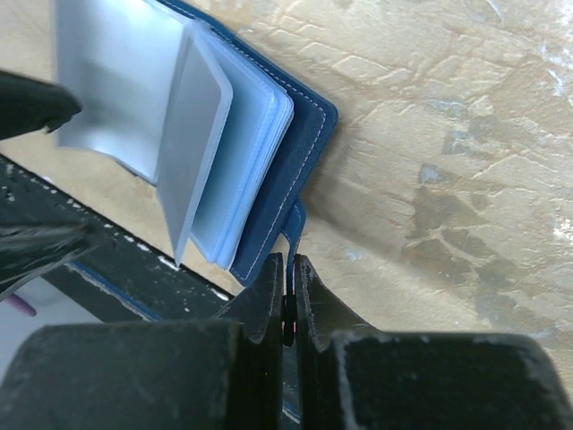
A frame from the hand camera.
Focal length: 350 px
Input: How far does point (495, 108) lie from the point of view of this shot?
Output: 12.0 centimetres
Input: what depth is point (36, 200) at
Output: 28.2 centimetres
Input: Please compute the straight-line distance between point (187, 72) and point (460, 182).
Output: 12.0 centimetres
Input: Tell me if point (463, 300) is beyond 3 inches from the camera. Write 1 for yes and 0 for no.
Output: 1
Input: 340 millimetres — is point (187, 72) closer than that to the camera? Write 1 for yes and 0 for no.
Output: 1
